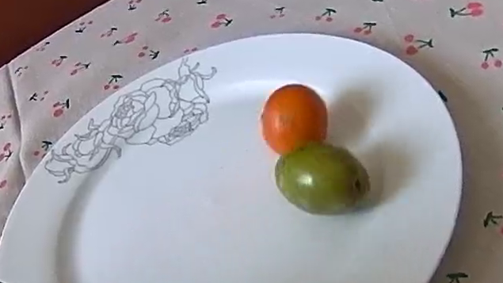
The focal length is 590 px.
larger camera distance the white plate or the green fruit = white plate
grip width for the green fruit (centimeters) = 3.5
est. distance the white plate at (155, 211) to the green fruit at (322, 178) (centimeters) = 8.4
